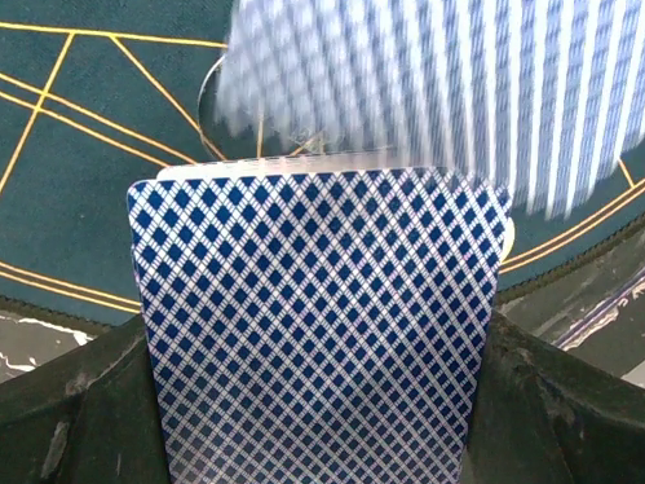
[INFO] the surface at (288,395) distance from viewpoint: 0.108m
[INFO] measured depth of the surface at (414,480): 0.120m
[INFO] the surface at (88,231) depth from viewpoint: 0.253m
[INFO] the surface at (115,194) camera distance: 0.246m
[INFO] foreground pick, the surface at (343,231) vs the surface at (40,180): the surface at (343,231)
[INFO] the surface at (47,56) depth (from camera): 0.216m
